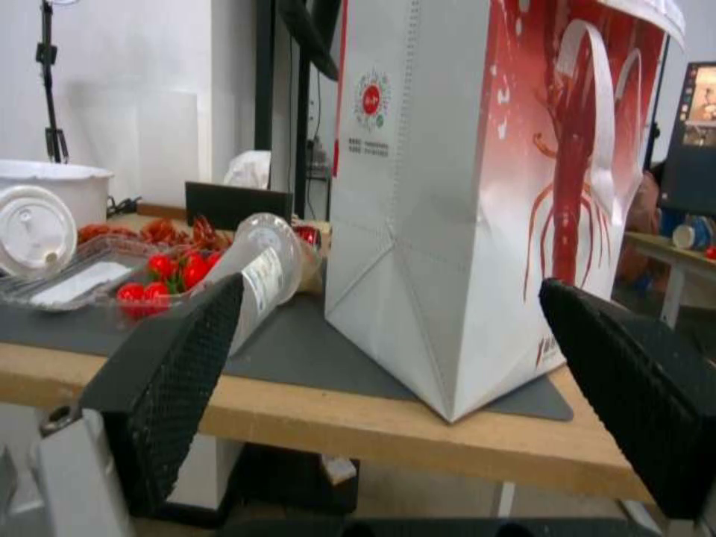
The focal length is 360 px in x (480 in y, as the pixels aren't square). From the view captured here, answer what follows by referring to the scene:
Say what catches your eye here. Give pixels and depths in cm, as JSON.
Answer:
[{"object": "bag", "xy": [447, 209], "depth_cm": 25.5}]

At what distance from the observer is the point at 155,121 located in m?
0.84

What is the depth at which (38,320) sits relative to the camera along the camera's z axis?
34.2cm

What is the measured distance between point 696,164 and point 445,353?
1.29 m

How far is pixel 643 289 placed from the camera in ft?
5.25

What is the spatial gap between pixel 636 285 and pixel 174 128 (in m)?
1.88

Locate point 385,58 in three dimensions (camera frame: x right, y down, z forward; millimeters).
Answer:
(20, -133, 302)

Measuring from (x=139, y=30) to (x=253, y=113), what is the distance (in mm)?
303

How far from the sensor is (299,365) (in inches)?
12.82

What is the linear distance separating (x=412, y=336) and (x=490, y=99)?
142 mm

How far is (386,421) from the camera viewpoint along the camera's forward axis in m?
0.27

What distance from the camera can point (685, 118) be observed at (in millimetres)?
1105

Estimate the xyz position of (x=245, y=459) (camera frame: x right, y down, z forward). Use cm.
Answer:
(-38.4, 46.5, 119.8)

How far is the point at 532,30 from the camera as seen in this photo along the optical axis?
0.23 meters

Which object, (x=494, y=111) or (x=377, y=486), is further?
(x=377, y=486)

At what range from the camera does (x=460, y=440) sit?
0.26 m

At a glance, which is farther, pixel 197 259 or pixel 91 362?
pixel 197 259

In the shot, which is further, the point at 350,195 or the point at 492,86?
the point at 350,195
